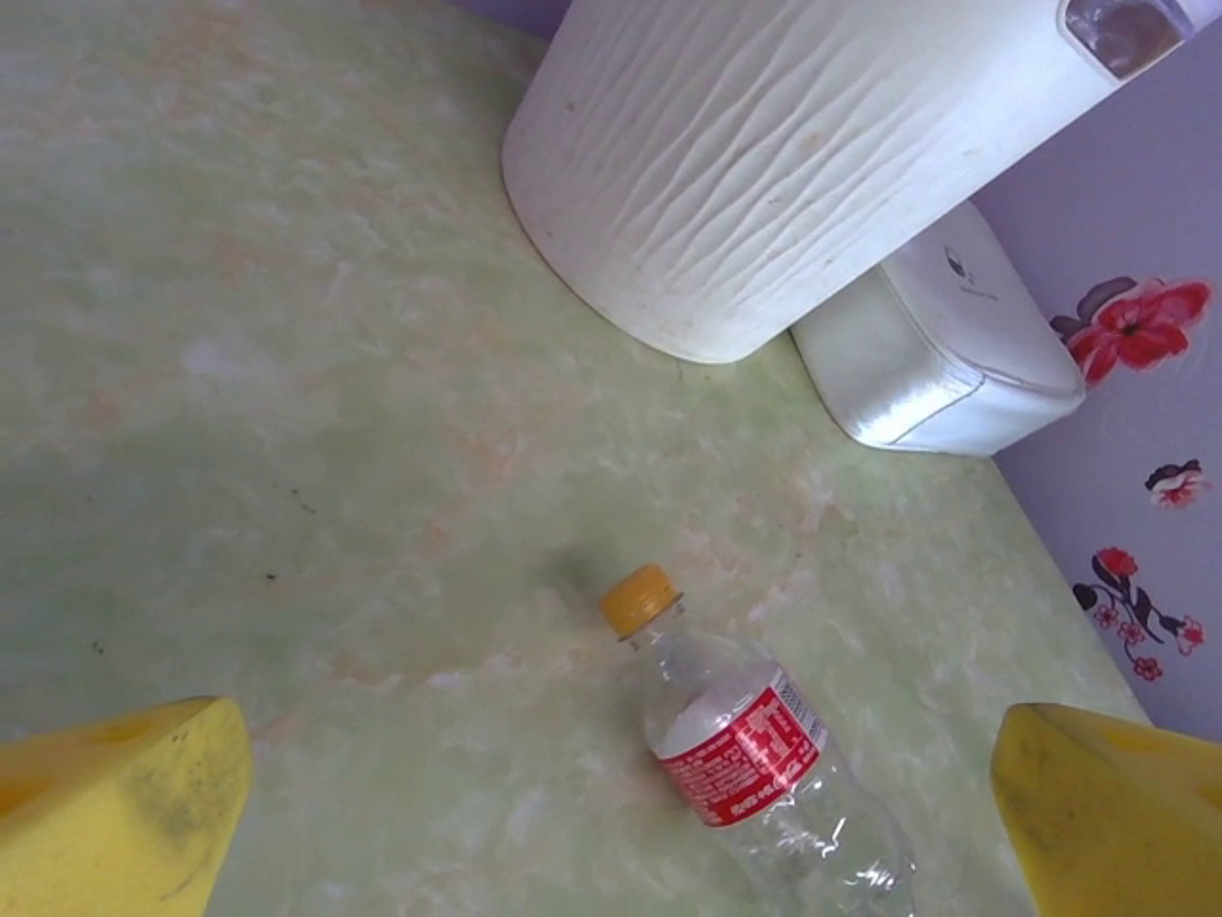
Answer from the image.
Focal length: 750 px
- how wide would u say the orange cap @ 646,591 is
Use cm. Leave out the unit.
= 1.9
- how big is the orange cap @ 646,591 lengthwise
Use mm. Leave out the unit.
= 29
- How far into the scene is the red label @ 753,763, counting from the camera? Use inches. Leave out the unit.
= 10.5
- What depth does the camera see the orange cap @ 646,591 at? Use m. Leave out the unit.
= 0.295
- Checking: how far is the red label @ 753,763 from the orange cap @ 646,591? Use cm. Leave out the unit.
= 7.3
